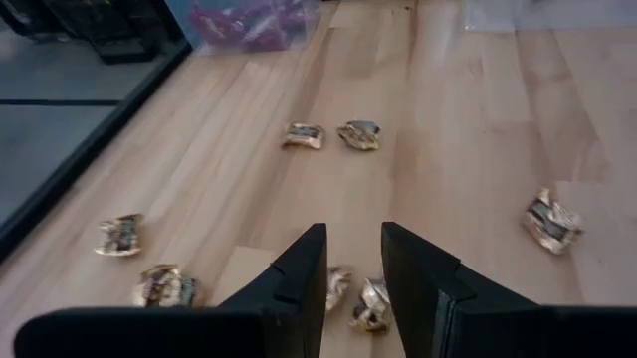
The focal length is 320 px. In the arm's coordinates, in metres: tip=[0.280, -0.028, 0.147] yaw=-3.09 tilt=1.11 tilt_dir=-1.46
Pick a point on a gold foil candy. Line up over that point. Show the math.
Gold foil candy: at (120, 243)
Going straight down, the gripper lands: below the picture
Gap right in the picture ≈ -0.222 m
Gap up in the picture ≈ 0.107 m
Picture right, in the arm's axes = (cos(yaw), sin(yaw)) = (cos(-3.09), sin(-3.09)) = (-0.999, -0.052)
Picture up, in the arm's axes = (-sin(yaw), cos(yaw)) = (0.052, -0.999)
Move = gap right × picture right + gap up × picture up = -0.222 × (-0.999, -0.052) + 0.107 × (0.052, -0.999) = (0.227, -0.095) m
Target = tip + move = (0.280, -0.028) + (0.227, -0.095) = (0.507, -0.123) m
Distance to move = √(0.227² + (-0.095)²) = 0.246 m
Already lined up (within 0.02 m)? 0.246 ≥ 0.02, so no
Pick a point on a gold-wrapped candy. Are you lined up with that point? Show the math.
Gold-wrapped candy: at (551, 224)
Going straight down, the gripper lands: below the picture
Gap right in the picture ≈ 0.151 m
Gap up in the picture ≈ 0.082 m
Picture right, in the arm's axes = (cos(yaw), sin(yaw)) = (cos(-3.09), sin(-3.09)) = (-0.999, -0.052)
Picture up, in the arm's axes = (-sin(yaw), cos(yaw)) = (0.052, -0.999)
Move = gap right × picture right + gap up × picture up = 0.151 × (-0.999, -0.052) + 0.082 × (0.052, -0.999) = (-0.147, -0.090) m
Target = tip + move = (0.280, -0.028) + (-0.147, -0.090) = (0.133, -0.118) m
Distance to move = √((-0.147)² + (-0.090)²) = 0.172 m
Lined up (within 0.02 m)? 0.172 ≥ 0.02, so no
